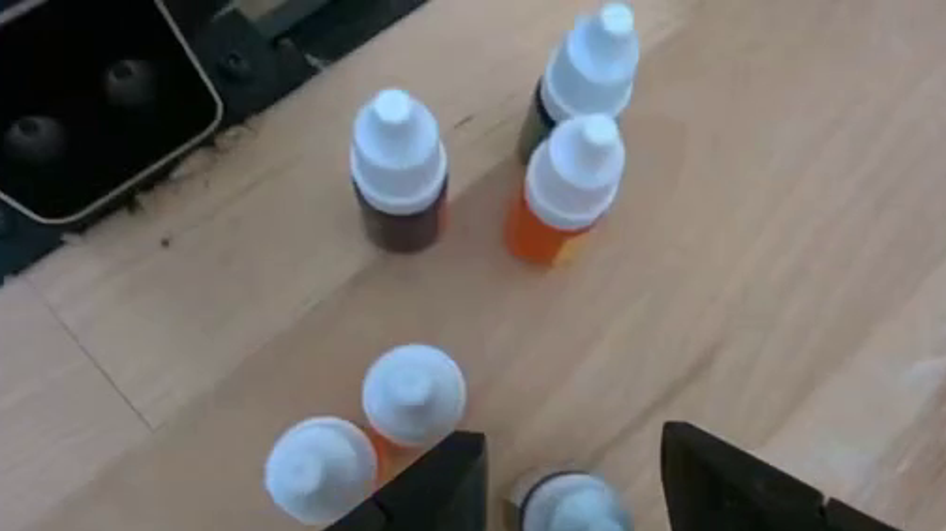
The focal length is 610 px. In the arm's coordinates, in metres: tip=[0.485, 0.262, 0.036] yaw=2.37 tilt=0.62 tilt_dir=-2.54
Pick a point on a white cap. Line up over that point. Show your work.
White cap: pixel (398, 156)
Spot straight below the gripper: (545, 454)
Gap right in the picture ≈ -0.034 m
Gap up in the picture ≈ 0.046 m
Picture right, in the arm's axes = (cos(yaw), sin(yaw)) = (cos(2.37), sin(2.37)) = (-0.717, 0.697)
Picture up, in the arm's axes = (-sin(yaw), cos(yaw)) = (-0.697, -0.717)
Move = gap right × picture right + gap up × picture up = -0.034 × (-0.717, 0.697) + 0.046 × (-0.697, -0.717) = (-0.008, -0.057) m
Goal = tip + move = (0.485, 0.262) + (-0.008, -0.057) = (0.477, 0.205) m
Distance to move = √((-0.008)² + (-0.057)²) = 0.058 m
Lined up to begin with (within 0.02 m)? 0.058 ≥ 0.02, so no
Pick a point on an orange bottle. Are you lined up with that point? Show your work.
Orange bottle: pixel (575, 167)
Spot straight below the gripper: (545, 454)
Gap right in the picture ≈ -0.004 m
Gap up in the picture ≈ 0.047 m
Picture right, in the arm's axes = (cos(yaw), sin(yaw)) = (cos(2.37), sin(2.37)) = (-0.717, 0.697)
Picture up, in the arm's axes = (-sin(yaw), cos(yaw)) = (-0.697, -0.717)
Move = gap right × picture right + gap up × picture up = -0.004 × (-0.717, 0.697) + 0.047 × (-0.697, -0.717) = (-0.030, -0.036) m
Goal = tip + move = (0.485, 0.262) + (-0.030, -0.036) = (0.455, 0.226) m
Distance to move = √((-0.030)² + (-0.036)²) = 0.047 m
Lined up (within 0.02 m)? 0.047 ≥ 0.02, so no
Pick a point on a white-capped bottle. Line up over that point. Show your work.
White-capped bottle: pixel (586, 81)
Spot straight below the gripper: (545, 454)
Gap right in the picture ≈ -0.001 m
Gap up in the picture ≈ 0.064 m
Picture right, in the arm's axes = (cos(yaw), sin(yaw)) = (cos(2.37), sin(2.37)) = (-0.717, 0.697)
Picture up, in the arm's axes = (-sin(yaw), cos(yaw)) = (-0.697, -0.717)
Move = gap right × picture right + gap up × picture up = -0.001 × (-0.717, 0.697) + 0.064 × (-0.697, -0.717) = (-0.044, -0.047) m
Goal = tip + move = (0.485, 0.262) + (-0.044, -0.047) = (0.441, 0.215) m
Distance to move = √((-0.044)² + (-0.047)²) = 0.064 m
Lined up to begin with (within 0.02 m)? 0.064 ≥ 0.02, so no
